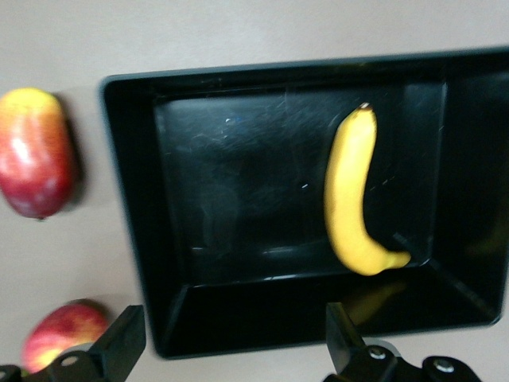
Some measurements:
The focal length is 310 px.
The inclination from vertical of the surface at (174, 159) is 90 deg.
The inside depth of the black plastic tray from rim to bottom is 4 in.
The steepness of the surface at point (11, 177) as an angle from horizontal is 6 deg.
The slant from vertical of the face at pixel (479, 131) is 5 deg.
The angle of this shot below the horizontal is 74 deg.
